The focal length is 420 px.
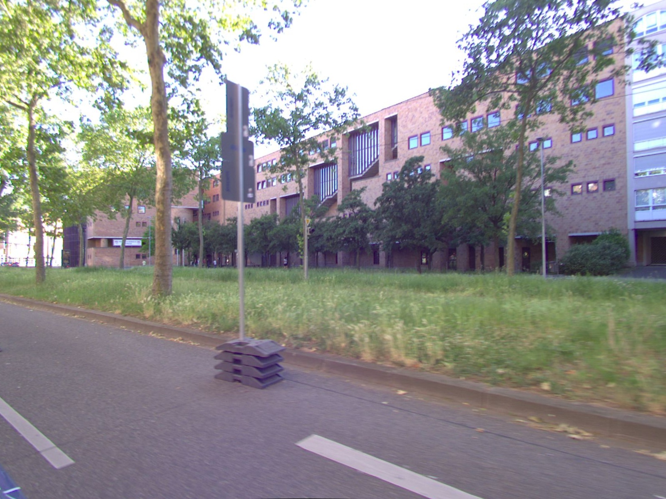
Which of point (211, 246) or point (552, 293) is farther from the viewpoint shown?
point (211, 246)

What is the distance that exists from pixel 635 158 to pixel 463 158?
1566 cm

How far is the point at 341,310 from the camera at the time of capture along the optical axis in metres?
7.50

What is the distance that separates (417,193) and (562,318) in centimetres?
2496

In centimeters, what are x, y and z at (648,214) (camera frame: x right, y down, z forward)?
(2426, -264, 3369)

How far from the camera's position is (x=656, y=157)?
1311 inches

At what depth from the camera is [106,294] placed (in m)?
13.3

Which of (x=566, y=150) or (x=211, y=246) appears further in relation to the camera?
(x=211, y=246)

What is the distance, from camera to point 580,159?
1460 inches

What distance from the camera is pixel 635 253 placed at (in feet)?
113

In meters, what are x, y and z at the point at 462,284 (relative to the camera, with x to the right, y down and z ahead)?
(4.81, 1.26, 15.85)

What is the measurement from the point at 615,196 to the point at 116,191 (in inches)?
1649

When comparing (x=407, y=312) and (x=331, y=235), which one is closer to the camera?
(x=407, y=312)

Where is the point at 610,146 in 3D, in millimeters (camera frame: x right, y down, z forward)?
(22587, -8156, 35363)

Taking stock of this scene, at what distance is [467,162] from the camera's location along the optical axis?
2950 centimetres

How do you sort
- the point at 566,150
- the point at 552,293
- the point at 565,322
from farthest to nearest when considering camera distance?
the point at 566,150
the point at 552,293
the point at 565,322

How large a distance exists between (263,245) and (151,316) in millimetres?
33710

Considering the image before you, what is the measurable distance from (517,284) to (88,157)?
3606 centimetres

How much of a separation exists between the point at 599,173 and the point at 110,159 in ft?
144

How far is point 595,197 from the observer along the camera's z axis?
36.2 m

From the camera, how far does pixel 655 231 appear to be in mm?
36852

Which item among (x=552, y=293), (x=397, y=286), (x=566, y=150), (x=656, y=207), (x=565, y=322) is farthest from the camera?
(x=566, y=150)

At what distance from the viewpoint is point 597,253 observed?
3221 centimetres
